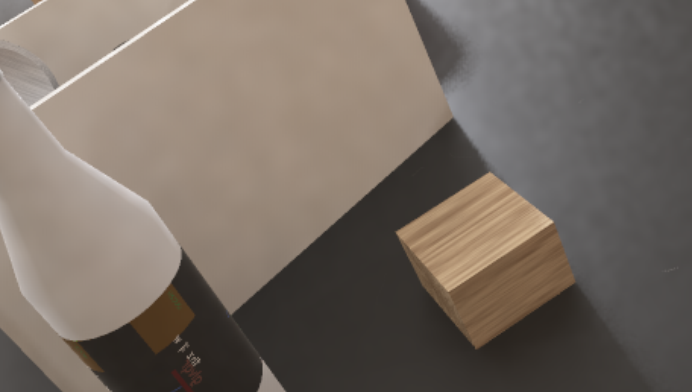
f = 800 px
Of the bottle at (110, 278) and pixel (404, 230), the camera is closer to the bottle at (110, 278).
The z-distance from the camera to pixel (424, 116) is 54.3 centimeters.
The distance from the block at (487, 257) to the bottle at (110, 278) is 16.8 centimeters.
